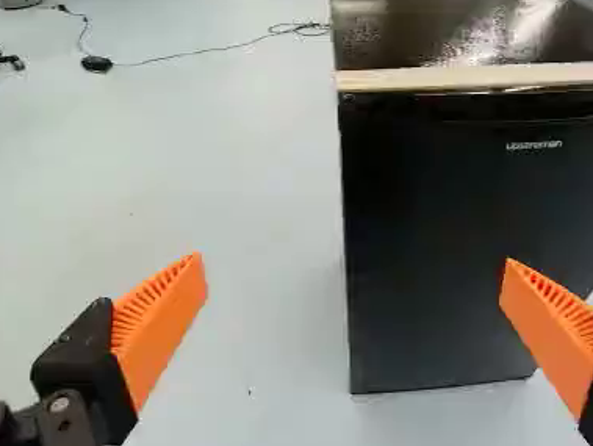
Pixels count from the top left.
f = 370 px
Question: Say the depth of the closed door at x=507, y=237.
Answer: approximately 514 millimetres

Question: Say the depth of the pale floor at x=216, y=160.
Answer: approximately 1630 millimetres

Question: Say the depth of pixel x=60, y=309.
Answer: approximately 1181 millimetres

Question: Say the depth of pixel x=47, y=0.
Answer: approximately 3683 millimetres

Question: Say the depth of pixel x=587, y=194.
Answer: approximately 451 millimetres

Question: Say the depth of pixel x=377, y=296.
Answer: approximately 629 millimetres

